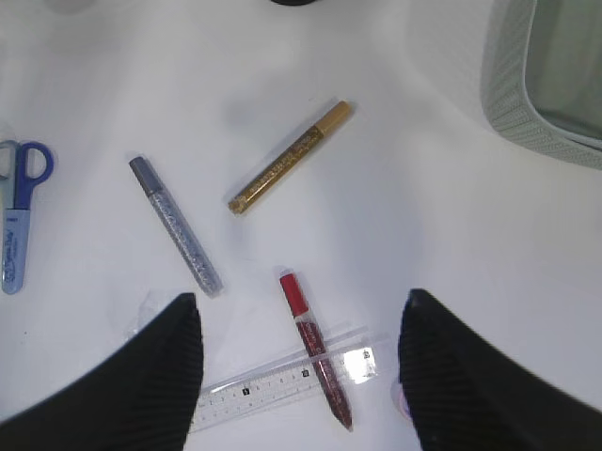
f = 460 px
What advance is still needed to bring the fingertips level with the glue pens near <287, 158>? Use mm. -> 261 millimetres
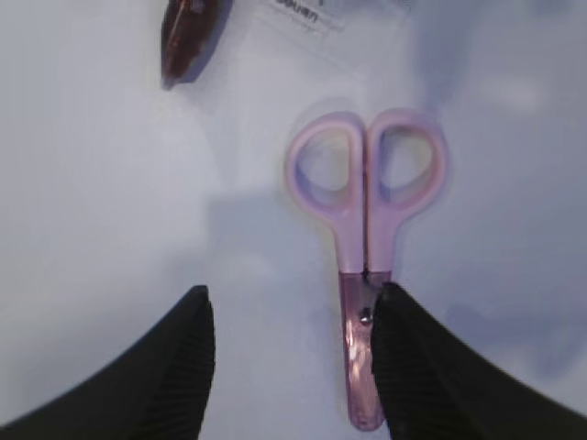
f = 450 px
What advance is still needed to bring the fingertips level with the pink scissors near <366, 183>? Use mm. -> 42 millimetres
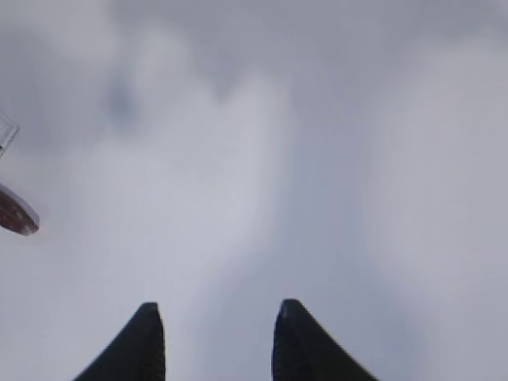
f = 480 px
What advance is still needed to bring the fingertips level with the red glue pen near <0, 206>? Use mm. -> 142 millimetres
